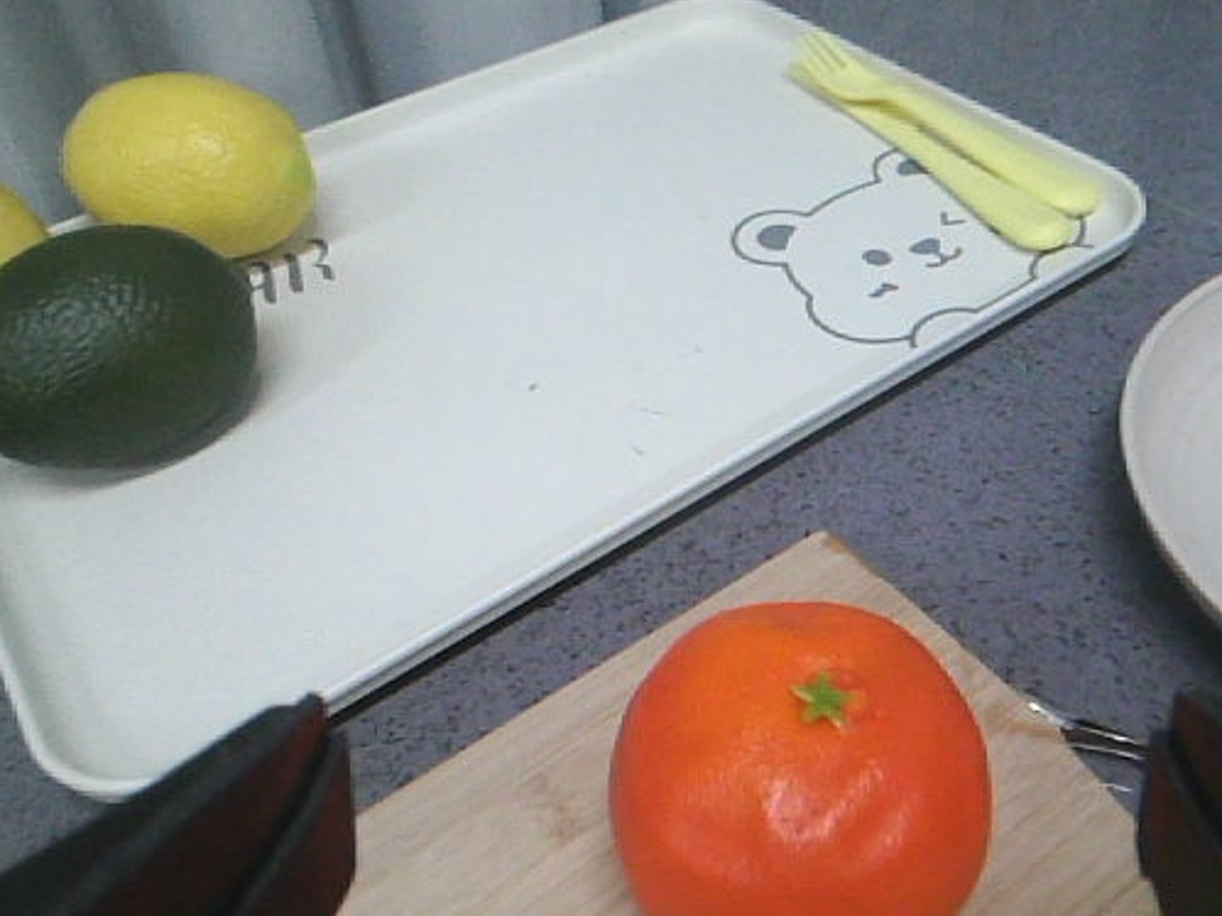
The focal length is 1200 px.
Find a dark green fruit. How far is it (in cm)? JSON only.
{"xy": [104, 344], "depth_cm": 32.2}
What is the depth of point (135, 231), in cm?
34.2
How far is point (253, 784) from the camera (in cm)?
8.7
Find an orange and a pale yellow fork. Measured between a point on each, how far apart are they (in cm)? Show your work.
Orange: pixel (804, 797), depth ≈ 20.3 cm
Pale yellow fork: pixel (997, 153), depth ≈ 44.4 cm
Gap in the image plane ≈ 19.5 cm
Depth gap = 44.4 - 20.3 = 24.1 cm
Straight-line distance = √(gap in the image plane² + depth gap²) = √(19.5² + 24.1²) = 31.0 cm
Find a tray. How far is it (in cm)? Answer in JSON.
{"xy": [574, 329], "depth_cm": 39.8}
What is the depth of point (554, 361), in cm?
38.6
